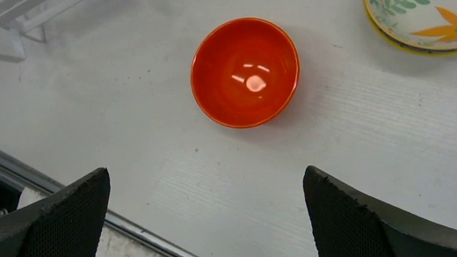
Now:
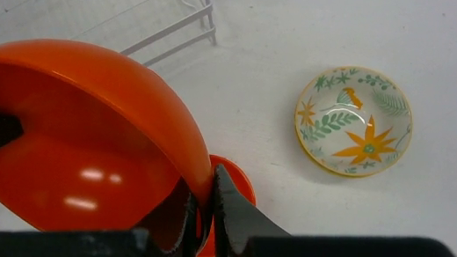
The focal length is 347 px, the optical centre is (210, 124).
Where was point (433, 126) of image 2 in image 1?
out of view
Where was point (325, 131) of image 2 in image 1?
[407, 6]
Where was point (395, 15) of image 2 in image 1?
out of view
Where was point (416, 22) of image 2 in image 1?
out of view
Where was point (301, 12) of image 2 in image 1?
out of view
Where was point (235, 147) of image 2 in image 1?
[295, 25]
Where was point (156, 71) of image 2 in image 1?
out of view
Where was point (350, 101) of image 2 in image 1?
out of view
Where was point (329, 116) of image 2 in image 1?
out of view
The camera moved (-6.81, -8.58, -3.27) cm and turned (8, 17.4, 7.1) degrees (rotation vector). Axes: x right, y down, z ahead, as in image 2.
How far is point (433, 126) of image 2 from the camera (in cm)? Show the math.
Match in image 1: out of view, so can't triangulate
Depth ≈ 41.5 cm
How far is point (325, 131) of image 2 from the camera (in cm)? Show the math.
Match in image 1: (407, 6)
Lens distortion: small
With the camera's turn undone = (407, 6) rotated by (-8, -17.4, -7.1) degrees = (270, 53)
Parallax in y = 53 - 131 = -78 px
Pixels from centre = 53 - 124 = -71 px
Depth = (focal length · move down - pixels from centre · move ahead) / parallax = (347 · (-8.58) - (-71) · (-3.27)) / (-78) = (-2977.26 - 232.17) / (-78) = -3209.43 / (-78) = 41.1 cm
